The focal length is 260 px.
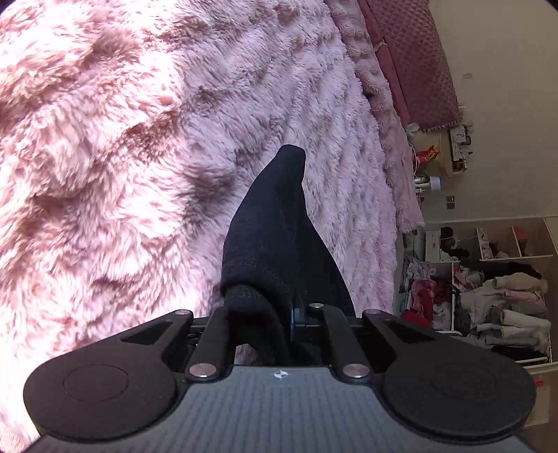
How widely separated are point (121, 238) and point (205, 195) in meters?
0.068

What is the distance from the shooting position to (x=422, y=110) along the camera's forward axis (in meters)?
1.594

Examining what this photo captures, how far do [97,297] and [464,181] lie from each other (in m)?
2.765

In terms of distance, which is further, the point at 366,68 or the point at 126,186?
the point at 366,68

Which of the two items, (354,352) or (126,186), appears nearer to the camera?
(354,352)

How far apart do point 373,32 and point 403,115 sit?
2.057ft

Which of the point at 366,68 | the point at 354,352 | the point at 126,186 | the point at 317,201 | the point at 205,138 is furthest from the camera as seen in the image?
the point at 366,68

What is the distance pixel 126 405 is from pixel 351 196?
0.445 m

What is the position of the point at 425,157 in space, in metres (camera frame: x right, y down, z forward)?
(1.090, -0.551, 1.665)

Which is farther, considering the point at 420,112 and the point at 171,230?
the point at 420,112

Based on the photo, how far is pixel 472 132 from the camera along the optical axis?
1.702 m

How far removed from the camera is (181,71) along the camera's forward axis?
0.160 metres

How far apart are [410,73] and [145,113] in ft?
6.431

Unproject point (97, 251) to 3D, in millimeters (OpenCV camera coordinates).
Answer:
(-98, 11, 116)

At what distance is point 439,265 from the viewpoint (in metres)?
2.253

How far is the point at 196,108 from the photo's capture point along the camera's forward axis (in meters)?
0.173

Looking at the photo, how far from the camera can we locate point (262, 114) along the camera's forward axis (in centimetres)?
23.8

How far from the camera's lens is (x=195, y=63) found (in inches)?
6.71

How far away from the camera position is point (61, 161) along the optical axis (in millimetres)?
95

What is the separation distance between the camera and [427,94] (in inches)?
59.10

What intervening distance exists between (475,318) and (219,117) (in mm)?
2415

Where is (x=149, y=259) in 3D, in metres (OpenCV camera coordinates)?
(-0.077, 0.016, 0.141)

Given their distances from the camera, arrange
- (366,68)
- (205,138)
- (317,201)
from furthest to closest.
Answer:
1. (366,68)
2. (317,201)
3. (205,138)
